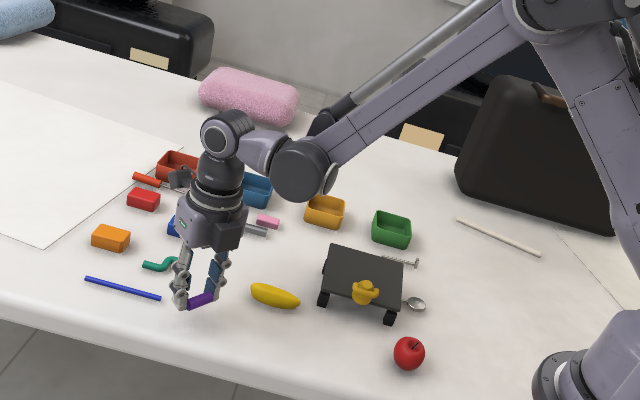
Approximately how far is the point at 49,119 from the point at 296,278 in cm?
65.2

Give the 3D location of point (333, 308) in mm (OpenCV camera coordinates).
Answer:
(21, 173, 841)

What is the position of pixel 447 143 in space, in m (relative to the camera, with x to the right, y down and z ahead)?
(0.685, -0.303, 2.838)

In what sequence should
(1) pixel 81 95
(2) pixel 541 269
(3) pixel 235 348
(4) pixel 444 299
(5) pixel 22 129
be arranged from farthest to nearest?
(1) pixel 81 95 → (2) pixel 541 269 → (5) pixel 22 129 → (4) pixel 444 299 → (3) pixel 235 348

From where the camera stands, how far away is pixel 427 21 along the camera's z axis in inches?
149.15

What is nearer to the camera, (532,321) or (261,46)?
(532,321)

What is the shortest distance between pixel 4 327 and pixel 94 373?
0.305 m

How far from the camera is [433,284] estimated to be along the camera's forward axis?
3.193ft

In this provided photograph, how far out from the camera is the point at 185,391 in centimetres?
148.7

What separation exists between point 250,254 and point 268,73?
3367mm

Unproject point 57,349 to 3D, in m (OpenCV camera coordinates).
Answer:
(-0.742, 0.422, 1.493)

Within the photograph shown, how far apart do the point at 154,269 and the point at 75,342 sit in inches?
36.04

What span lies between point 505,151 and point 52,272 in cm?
99.0

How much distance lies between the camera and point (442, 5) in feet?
12.232

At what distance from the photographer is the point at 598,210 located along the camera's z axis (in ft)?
4.280

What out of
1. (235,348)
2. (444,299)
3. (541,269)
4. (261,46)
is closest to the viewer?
(235,348)

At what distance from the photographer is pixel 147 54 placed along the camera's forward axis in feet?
8.987

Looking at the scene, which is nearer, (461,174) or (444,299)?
(444,299)

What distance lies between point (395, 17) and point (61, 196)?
131.04 inches

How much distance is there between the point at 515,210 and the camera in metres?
1.346

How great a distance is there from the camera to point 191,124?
4.213 ft

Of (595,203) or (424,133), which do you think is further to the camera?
(424,133)

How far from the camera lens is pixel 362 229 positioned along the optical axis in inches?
42.29
